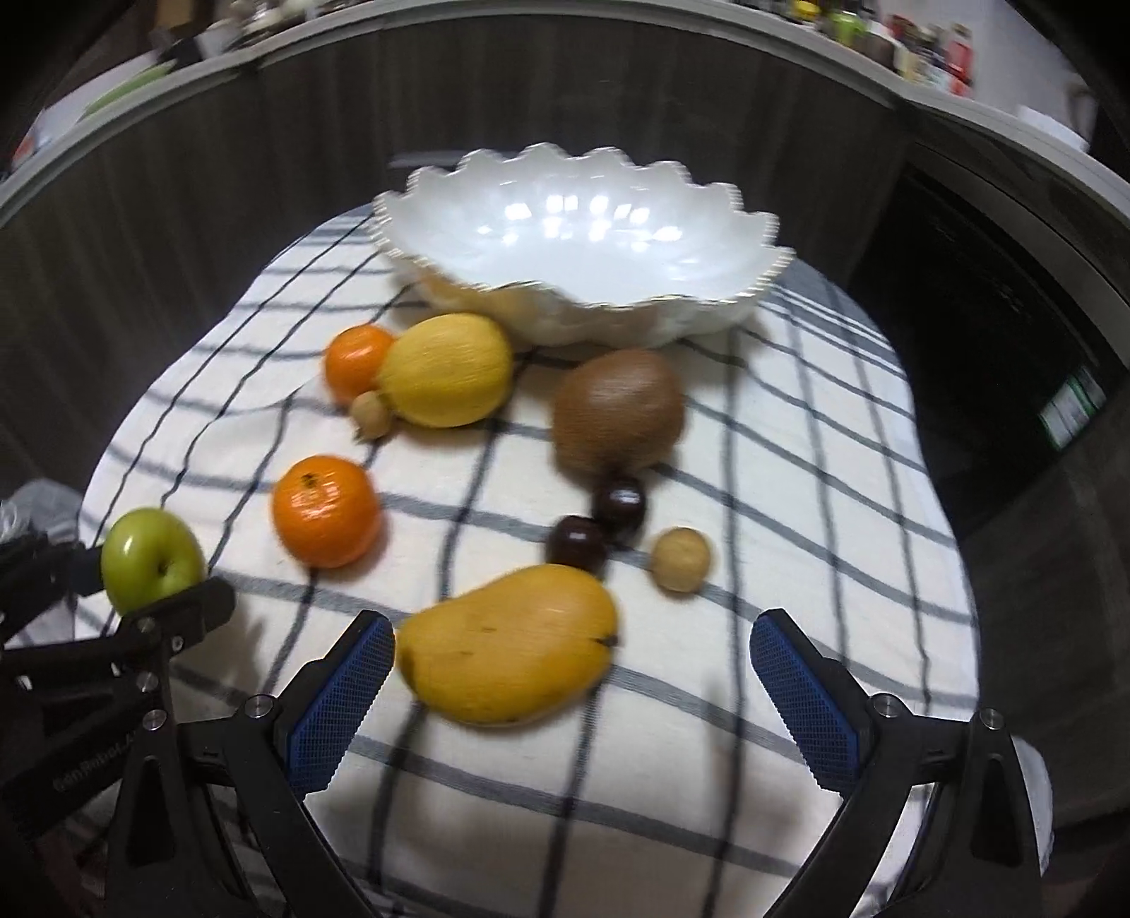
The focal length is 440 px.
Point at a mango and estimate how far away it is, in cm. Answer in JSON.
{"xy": [508, 652], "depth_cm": 12.2}
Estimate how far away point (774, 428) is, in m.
0.235
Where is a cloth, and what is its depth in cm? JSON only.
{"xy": [669, 795], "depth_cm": 12.7}
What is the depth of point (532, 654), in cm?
12.2
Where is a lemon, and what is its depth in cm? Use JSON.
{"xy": [445, 374], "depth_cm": 17.7}
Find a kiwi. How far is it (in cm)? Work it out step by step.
Pixel: (618, 409)
Edges: (552, 419), (684, 404)
Apparent span = sqrt((684 - 552)^2 + (419 - 404)^2) = 133 px
True span: about 5.7 cm
Depth = focal length * true span / apparent span = 440 * 5.7 / 133 = 18.9 cm
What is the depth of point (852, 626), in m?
0.170
